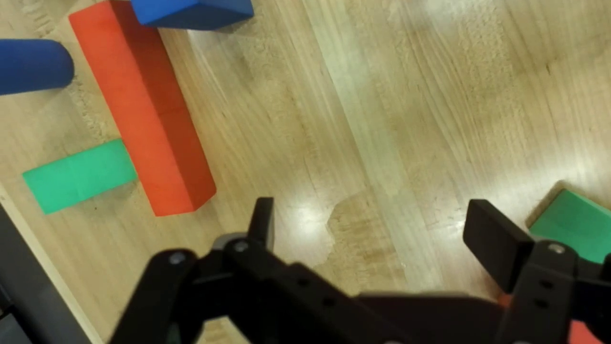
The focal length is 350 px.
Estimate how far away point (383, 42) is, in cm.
23.0
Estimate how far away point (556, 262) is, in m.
0.107
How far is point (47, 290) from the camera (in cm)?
188.0
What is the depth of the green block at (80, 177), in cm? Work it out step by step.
Actual size ~ 3.7 cm
Edges: (71, 154), (88, 199)
Size in the image = sqrt((88 - 71)**2 + (199 - 154)**2) = 48 px
Distance = focal length * actual size / size in the image = 350 * 3.7 / 48 = 27.0 cm
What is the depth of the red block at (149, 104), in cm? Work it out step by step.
Actual size ~ 5.1 cm
Edges: (114, 120), (181, 91)
Size in the image = sqrt((181 - 114)**2 + (120 - 91)**2) = 73 px
Distance = focal length * actual size / size in the image = 350 * 5.1 / 73 = 24.5 cm
